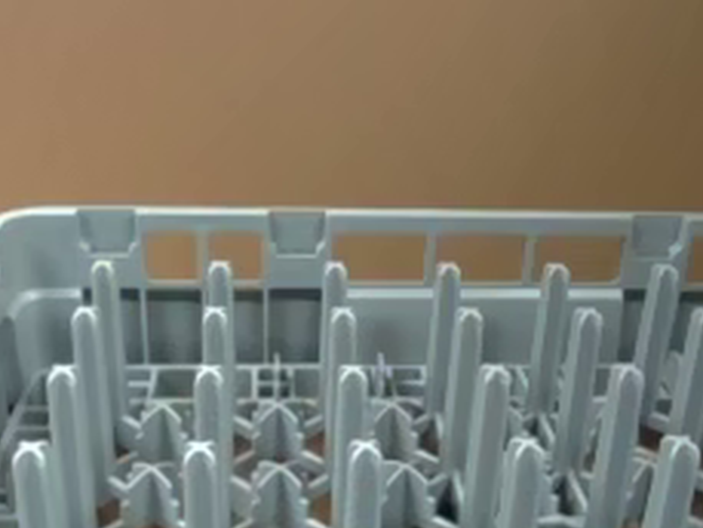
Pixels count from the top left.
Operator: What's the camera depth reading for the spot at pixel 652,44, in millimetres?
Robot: 583 millimetres
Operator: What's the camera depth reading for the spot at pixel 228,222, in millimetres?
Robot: 501 millimetres
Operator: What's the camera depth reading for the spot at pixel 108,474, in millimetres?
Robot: 427 millimetres
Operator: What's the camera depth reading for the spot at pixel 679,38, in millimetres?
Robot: 582 millimetres
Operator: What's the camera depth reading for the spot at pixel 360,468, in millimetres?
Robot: 361 millimetres
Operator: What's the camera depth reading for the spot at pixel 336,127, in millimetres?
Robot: 590 millimetres
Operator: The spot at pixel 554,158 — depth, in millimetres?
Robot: 604 millimetres
